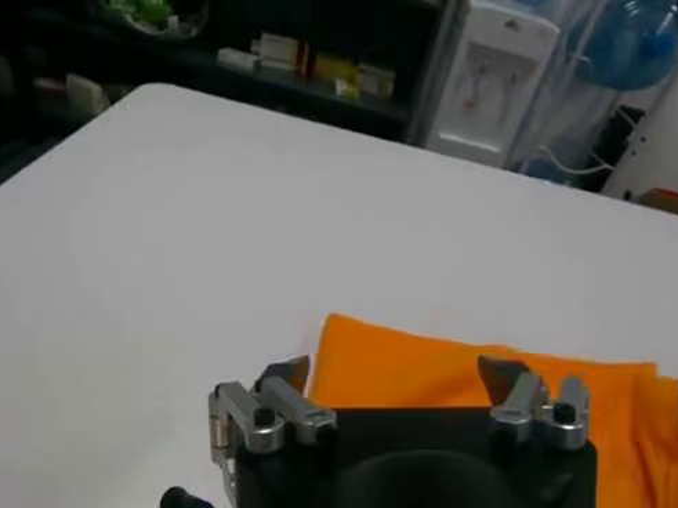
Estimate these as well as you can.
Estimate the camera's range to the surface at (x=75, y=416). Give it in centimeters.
25.2 centimeters

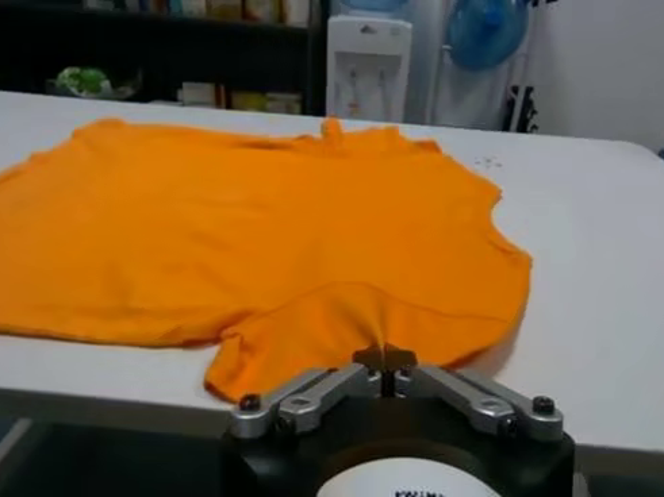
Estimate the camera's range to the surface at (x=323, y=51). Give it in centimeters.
184.5 centimeters

